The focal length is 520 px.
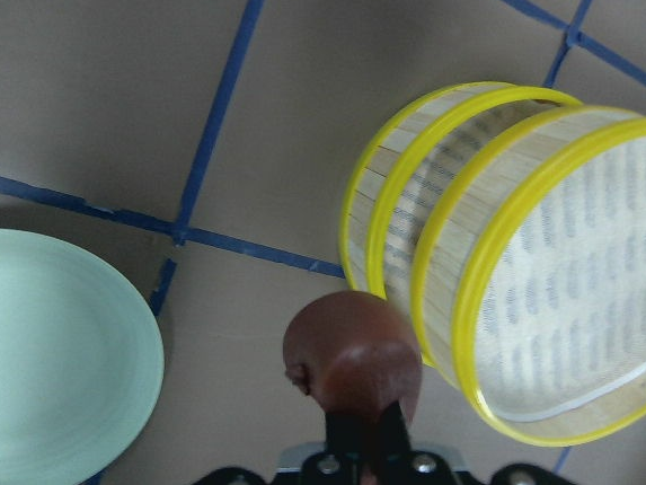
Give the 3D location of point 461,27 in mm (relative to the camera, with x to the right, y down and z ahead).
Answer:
(103, -160, 387)

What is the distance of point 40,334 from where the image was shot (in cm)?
35.2

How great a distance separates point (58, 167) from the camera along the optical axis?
32.6 cm

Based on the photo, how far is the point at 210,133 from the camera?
0.35 metres

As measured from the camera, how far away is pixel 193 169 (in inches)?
13.96

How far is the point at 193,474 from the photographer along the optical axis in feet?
1.42

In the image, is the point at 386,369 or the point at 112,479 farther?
the point at 112,479

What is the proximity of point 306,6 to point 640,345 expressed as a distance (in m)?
0.33

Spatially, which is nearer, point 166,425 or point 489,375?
point 489,375

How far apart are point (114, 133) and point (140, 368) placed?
0.536ft

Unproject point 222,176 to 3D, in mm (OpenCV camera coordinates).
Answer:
(-70, -46, 363)

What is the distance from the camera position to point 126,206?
34.8 cm

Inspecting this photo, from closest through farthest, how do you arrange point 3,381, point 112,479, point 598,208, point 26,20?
1. point 26,20
2. point 598,208
3. point 3,381
4. point 112,479

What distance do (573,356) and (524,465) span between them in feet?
0.93

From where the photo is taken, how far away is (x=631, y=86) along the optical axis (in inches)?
18.08

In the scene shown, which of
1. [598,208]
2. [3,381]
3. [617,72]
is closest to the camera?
[598,208]

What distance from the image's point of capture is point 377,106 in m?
0.39

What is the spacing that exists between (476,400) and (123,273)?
244mm

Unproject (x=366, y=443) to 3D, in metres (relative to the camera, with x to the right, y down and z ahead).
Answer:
(0.012, 0.054, 0.141)

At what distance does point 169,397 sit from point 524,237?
283 millimetres

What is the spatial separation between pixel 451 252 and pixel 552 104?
16.6 cm

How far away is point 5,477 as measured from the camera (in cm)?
36.4

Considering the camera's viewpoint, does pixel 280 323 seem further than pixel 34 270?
Yes
